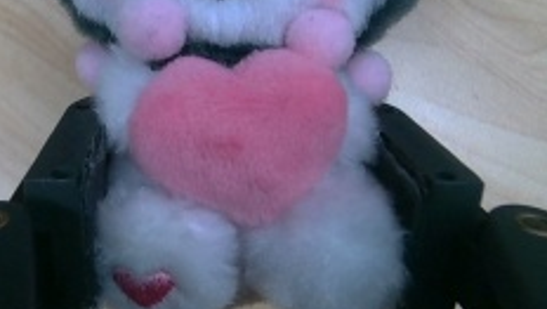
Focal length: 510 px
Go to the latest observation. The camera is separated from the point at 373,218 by 7.7 cm.
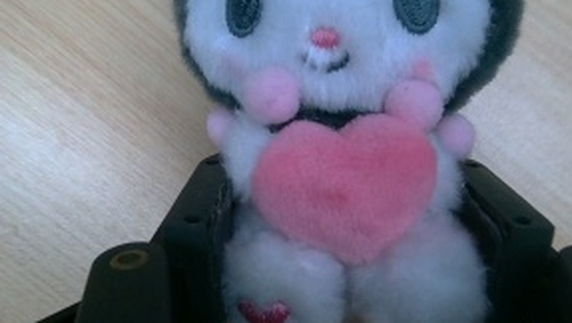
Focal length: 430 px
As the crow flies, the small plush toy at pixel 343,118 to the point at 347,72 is 0.8 cm.
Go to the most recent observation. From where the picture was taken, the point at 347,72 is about 7.4 cm away.
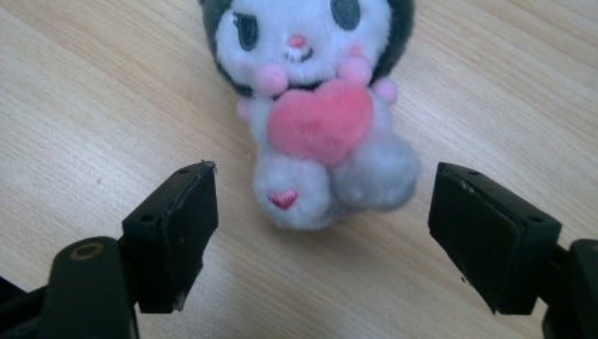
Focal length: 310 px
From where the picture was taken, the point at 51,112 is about 12.9 cm away.
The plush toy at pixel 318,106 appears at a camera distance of 8.5 cm.
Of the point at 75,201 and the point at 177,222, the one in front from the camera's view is the point at 177,222.
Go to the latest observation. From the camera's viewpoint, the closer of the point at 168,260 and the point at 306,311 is the point at 168,260.
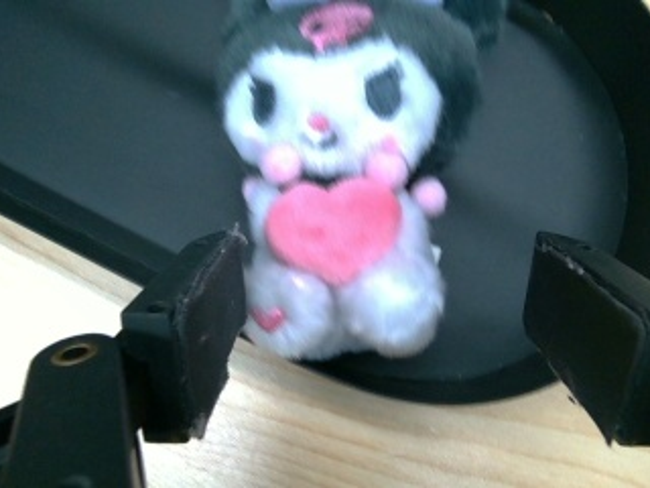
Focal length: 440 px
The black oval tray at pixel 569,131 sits 15.4 cm from the camera.
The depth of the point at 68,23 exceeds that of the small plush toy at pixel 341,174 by 5.3 cm.
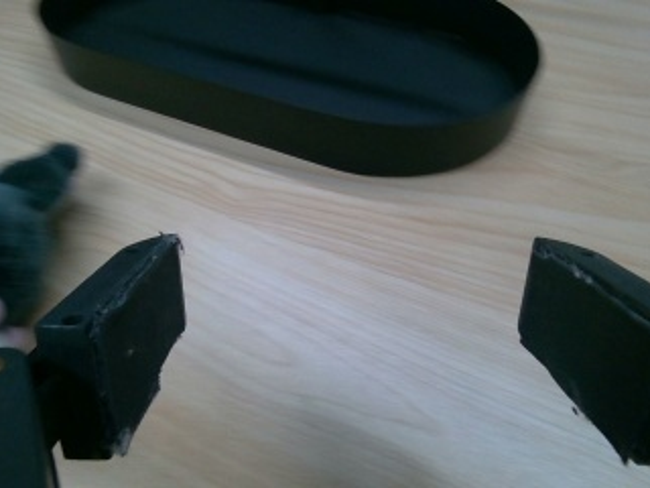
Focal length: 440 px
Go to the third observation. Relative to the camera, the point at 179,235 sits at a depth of 7.1 cm.
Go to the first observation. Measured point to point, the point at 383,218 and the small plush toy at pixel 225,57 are 3.3 cm apart.
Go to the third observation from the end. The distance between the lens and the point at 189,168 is 9.0 cm.
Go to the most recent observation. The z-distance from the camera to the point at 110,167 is 20.8 cm.
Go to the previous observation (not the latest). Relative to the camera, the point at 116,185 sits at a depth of 15.2 cm.
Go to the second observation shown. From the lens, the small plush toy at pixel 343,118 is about 7.6 cm away.
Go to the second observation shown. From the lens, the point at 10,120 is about 12.3 cm away.
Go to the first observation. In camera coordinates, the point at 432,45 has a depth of 21.0 cm.
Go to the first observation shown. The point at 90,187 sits 7.4 cm from the camera.
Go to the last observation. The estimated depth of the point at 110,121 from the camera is 23.1 cm.
